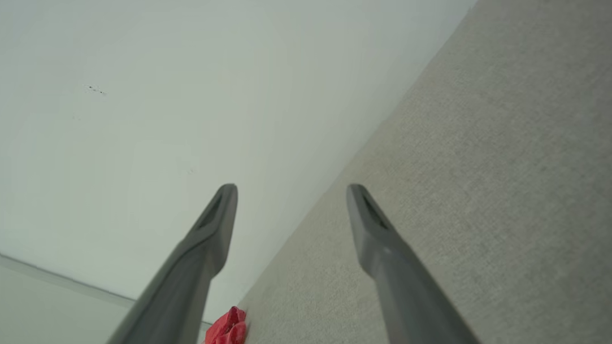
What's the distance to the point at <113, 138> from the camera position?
roughly 24.9 in
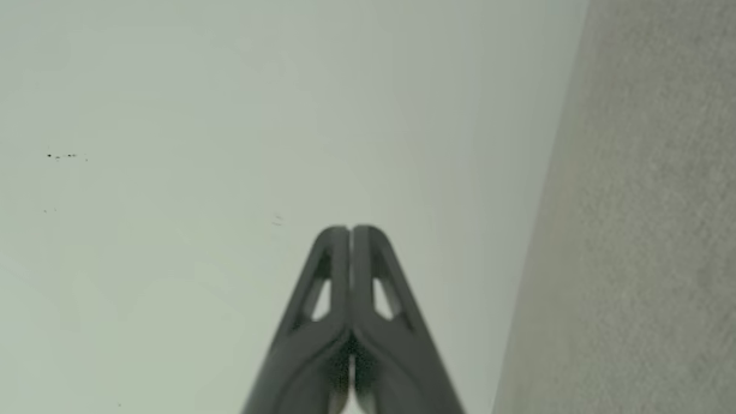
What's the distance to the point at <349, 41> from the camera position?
roughly 23.0 in
